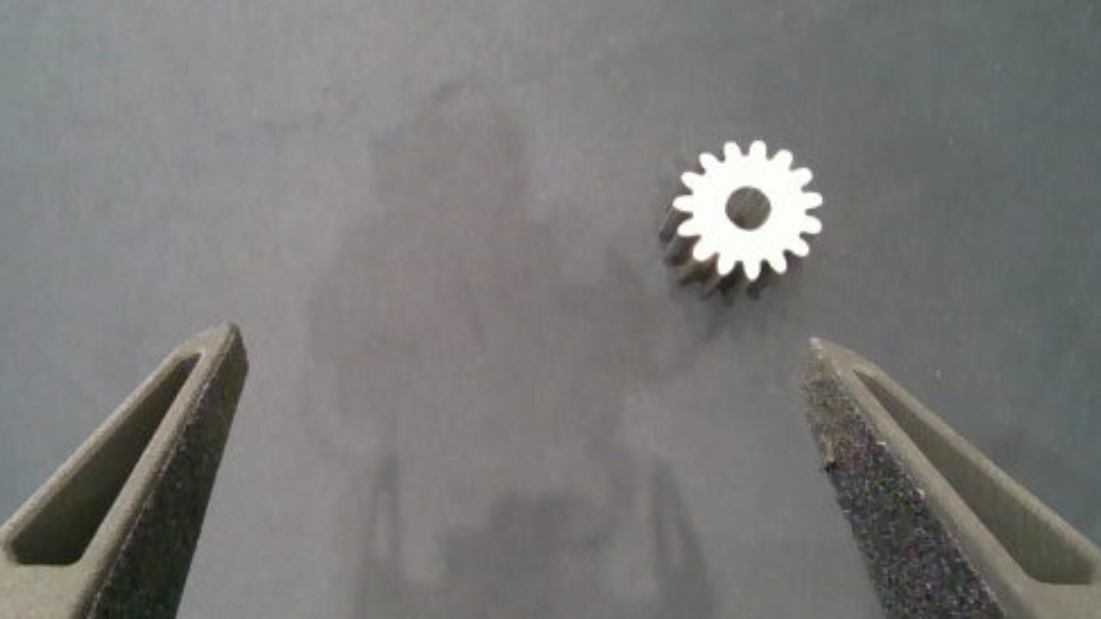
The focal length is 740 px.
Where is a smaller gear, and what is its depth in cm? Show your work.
Position in the image: (744, 205)
Edges: (667, 225), (821, 199)
Span in the image = √((821 − 667)² + (225 − 199)²) = 156 px
Physical span ≈ 5.2 cm
Distance from the camera = focal length × physical span / span in the image = 740 × 5.2 / 156 = 24.7 cm
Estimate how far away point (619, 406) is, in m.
0.282
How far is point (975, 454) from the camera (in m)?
0.096
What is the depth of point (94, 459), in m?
0.090
